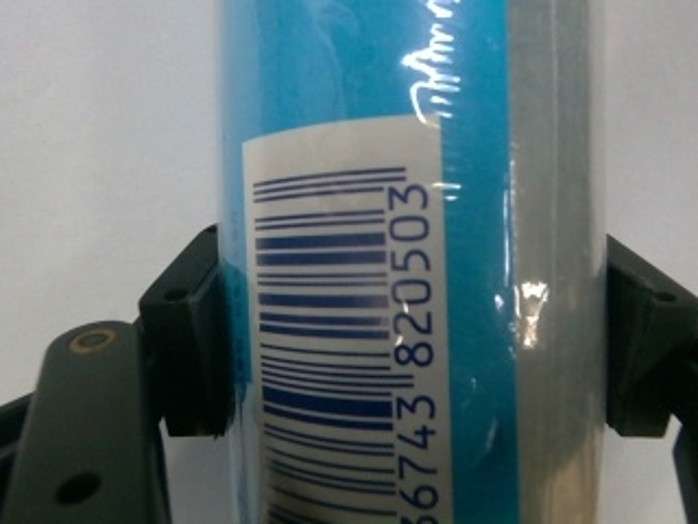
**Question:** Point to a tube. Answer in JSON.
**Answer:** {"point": [398, 217]}

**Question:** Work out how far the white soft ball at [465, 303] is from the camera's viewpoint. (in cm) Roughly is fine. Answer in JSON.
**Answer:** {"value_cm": null}

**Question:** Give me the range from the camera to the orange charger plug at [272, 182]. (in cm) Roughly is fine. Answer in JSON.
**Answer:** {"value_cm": null}

